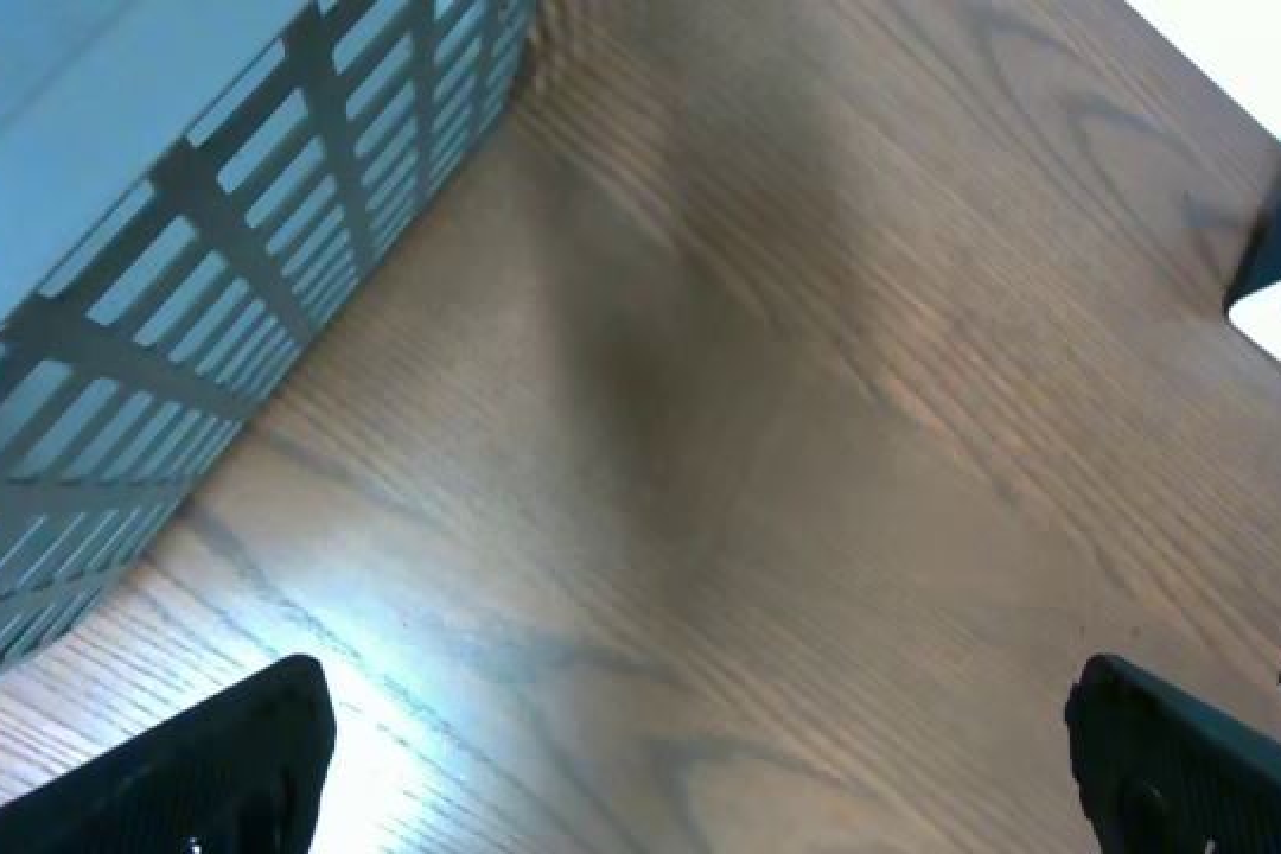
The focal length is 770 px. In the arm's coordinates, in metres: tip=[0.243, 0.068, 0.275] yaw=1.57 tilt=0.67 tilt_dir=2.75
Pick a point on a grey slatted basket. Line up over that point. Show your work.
Grey slatted basket: at (167, 238)
Going straight down, the gripper lands at: (516, 586)
Error right in the picture ≈ -0.093 m
Error up in the picture ≈ 0.085 m
Picture right, in the arm's axes = (cos(yaw), sin(yaw)) = (cos(1.57), sin(1.57)) = (0.001, 1.000)
Picture up, in the arm's axes = (-sin(yaw), cos(yaw)) = (-1.000, 0.001)
Move = error right * picture right + error up * picture up = -0.093 * (0.001, 1.000) + 0.085 * (-1.000, 0.001) = (-0.085, -0.093) m
Target = tip + move = (0.243, 0.068) + (-0.085, -0.093) = (0.158, -0.025) m
Length of the move = sqrt((-0.085)^2 + (-0.093)^2) = 0.126 m
Lined up to begin with (within 0.02 m)? 0.126 >= 0.02, so no
